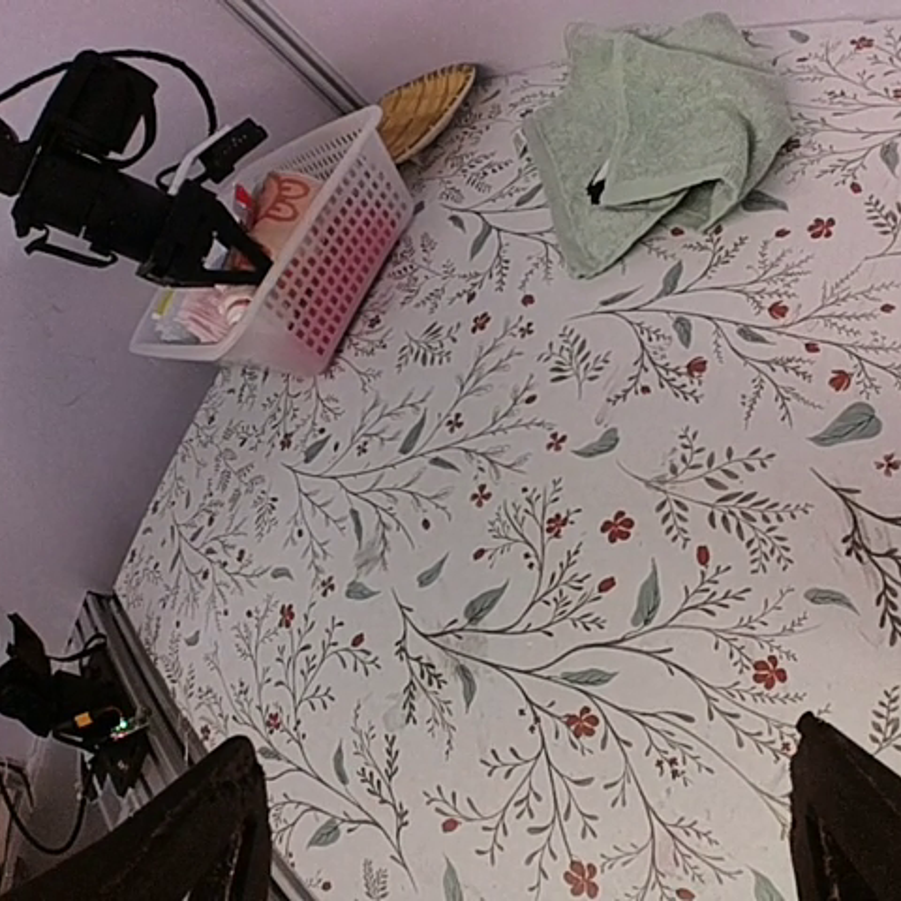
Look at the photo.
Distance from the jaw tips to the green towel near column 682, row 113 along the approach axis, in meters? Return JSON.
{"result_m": 0.357}
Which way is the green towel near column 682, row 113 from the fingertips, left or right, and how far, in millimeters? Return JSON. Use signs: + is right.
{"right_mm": 104}
